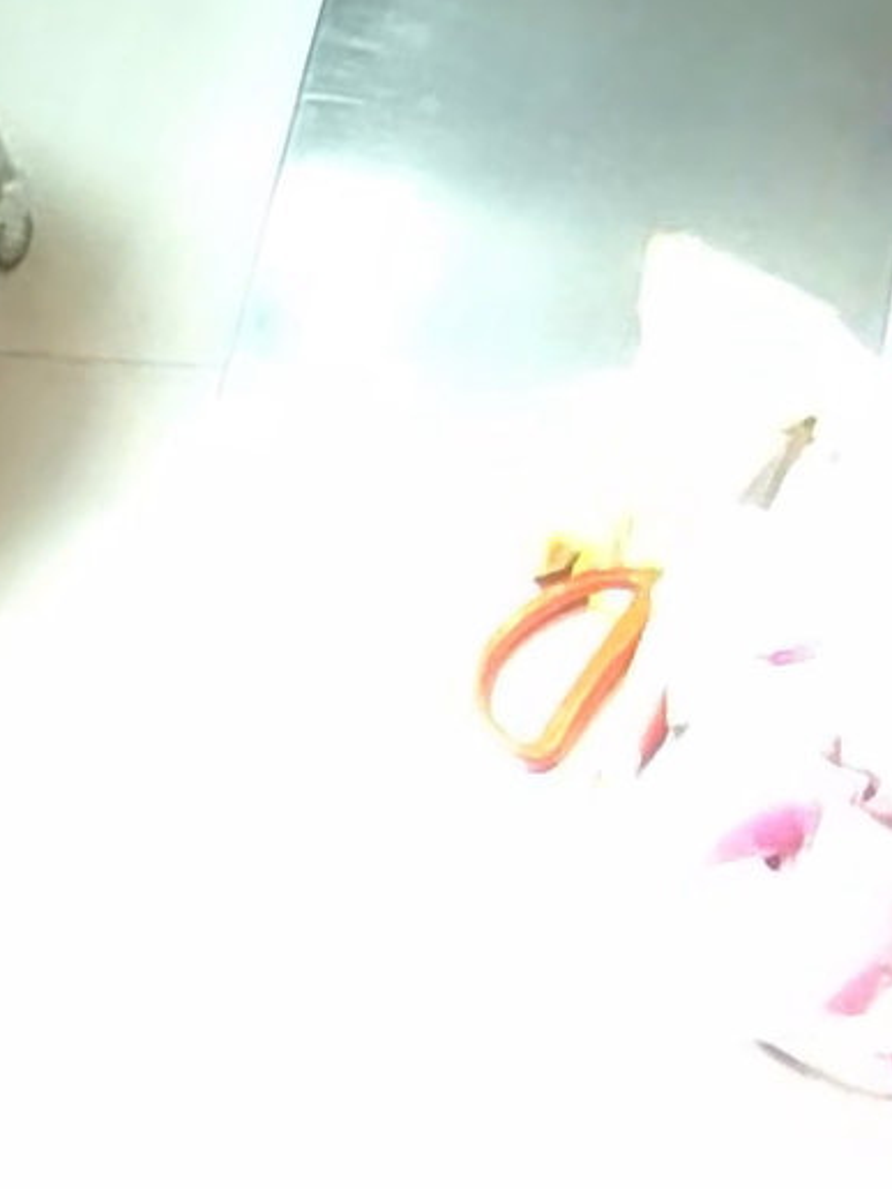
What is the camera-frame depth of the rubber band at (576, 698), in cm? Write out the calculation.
Opposite edges: (652, 569), (515, 758)
True span across the line of sight ≈ 7.7 cm
Span in pixels = sqrt((652 - 515)^2 + (758 - 569)^2) = 233 px
Focal length ≈ 1620 px
Distance from the camera = focal length * true span / span in pixels = 1620 * 7.7 / 233 = 53.5 cm
